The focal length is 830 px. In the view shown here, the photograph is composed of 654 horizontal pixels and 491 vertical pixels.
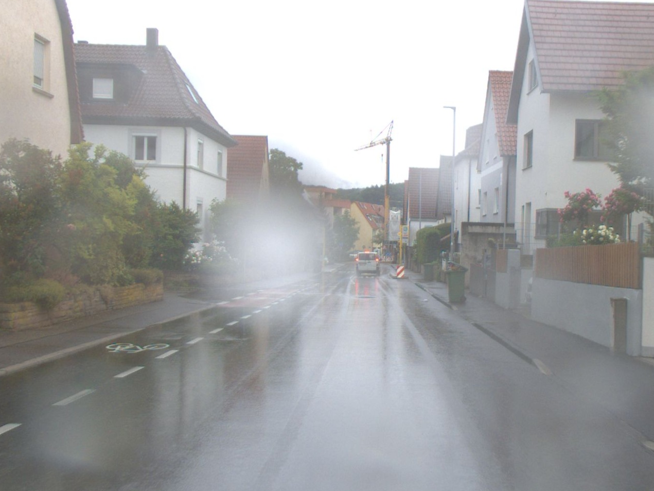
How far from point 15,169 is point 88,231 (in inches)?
71.7

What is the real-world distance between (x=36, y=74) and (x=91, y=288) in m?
6.04

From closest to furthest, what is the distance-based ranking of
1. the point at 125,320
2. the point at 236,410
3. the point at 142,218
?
the point at 236,410 → the point at 125,320 → the point at 142,218

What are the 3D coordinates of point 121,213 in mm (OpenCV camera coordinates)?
(-4693, -705, 19413)

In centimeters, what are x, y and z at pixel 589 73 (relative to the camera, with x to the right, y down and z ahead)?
(901, -561, 2803)

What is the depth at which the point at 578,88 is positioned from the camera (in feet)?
90.3

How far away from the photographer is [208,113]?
151ft

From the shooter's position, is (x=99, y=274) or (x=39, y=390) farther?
(x=99, y=274)

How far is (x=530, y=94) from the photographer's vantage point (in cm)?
3191

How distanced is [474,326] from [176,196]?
23050 millimetres

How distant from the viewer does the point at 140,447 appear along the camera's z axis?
6.69 m

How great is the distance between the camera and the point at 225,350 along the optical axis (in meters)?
42.0

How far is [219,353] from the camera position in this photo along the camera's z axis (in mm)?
41894

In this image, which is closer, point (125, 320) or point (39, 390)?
point (39, 390)

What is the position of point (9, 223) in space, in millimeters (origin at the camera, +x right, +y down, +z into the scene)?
(-6150, -407, 16564)

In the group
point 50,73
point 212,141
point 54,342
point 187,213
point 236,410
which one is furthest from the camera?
point 212,141

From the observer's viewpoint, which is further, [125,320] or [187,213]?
[187,213]

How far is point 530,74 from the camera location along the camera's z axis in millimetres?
32396

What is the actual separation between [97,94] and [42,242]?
24.6 meters

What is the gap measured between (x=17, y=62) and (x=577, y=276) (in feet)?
46.2

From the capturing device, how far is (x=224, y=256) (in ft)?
123

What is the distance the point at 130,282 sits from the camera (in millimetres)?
22474

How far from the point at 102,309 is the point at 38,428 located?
3.85 metres
